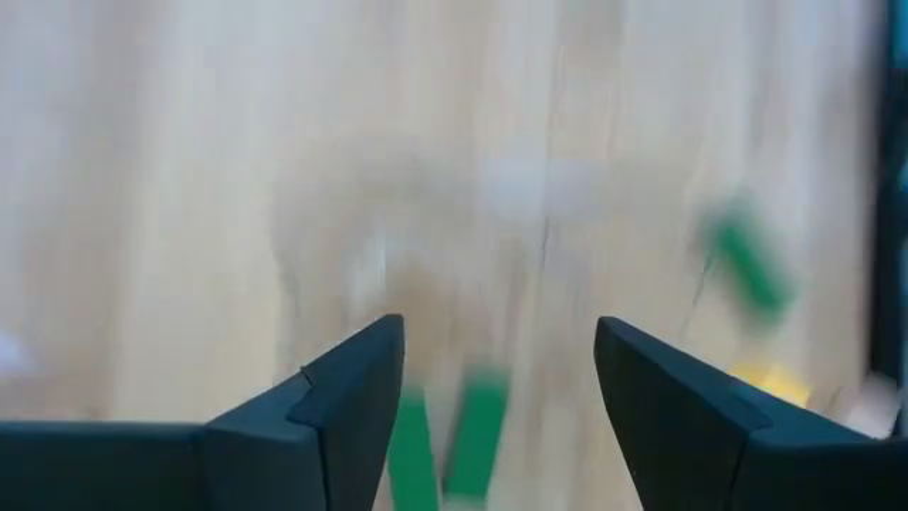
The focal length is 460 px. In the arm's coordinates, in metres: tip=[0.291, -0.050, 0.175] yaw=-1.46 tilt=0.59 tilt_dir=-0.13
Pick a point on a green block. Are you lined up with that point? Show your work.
Green block: at (477, 433)
Going straight down, the gripper lands at: (430, 355)
Offset right in the picture ≈ 0.029 m
Offset up in the picture ≈ -0.046 m
Picture right, in the arm's axes = (cos(yaw), sin(yaw)) = (cos(-1.46), sin(-1.46)) = (0.111, -0.994)
Picture up, in the arm's axes = (-sin(yaw), cos(yaw)) = (0.994, 0.111)
Move = offset right · picture right + offset up · picture up = 0.029 · (0.111, -0.994) + (-0.046) · (0.994, 0.111) = (-0.043, -0.034) m
Target = tip + move = (0.291, -0.050) + (-0.043, -0.034) = (0.248, -0.084) m
Distance to move = √((-0.043)² + (-0.034)²) = 0.055 m
Lined up (within 0.02 m)? 0.055 ≥ 0.02, so no
